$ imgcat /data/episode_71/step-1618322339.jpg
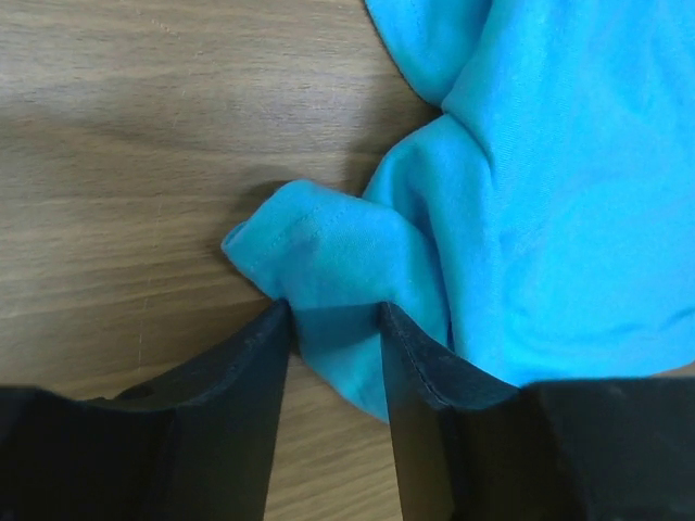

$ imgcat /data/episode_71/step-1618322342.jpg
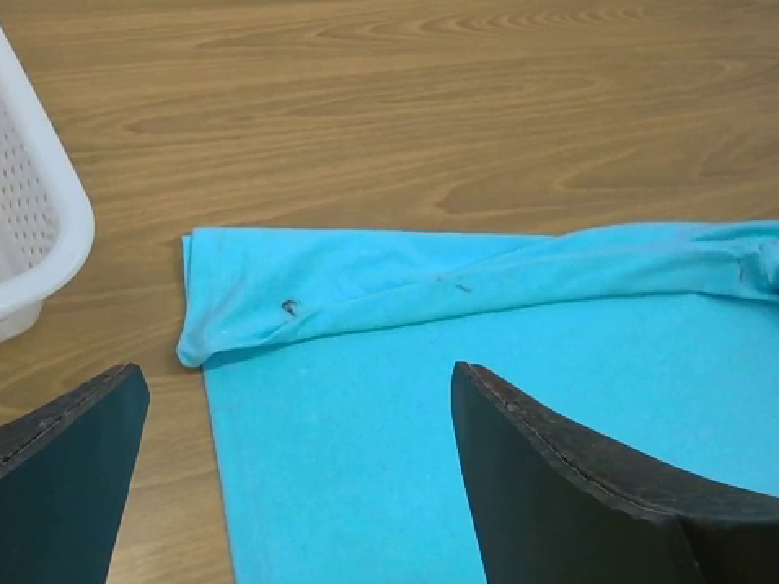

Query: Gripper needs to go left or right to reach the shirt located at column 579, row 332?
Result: right
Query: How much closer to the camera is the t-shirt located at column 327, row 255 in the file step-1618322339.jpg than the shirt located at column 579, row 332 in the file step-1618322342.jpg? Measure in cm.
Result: 29.0 cm
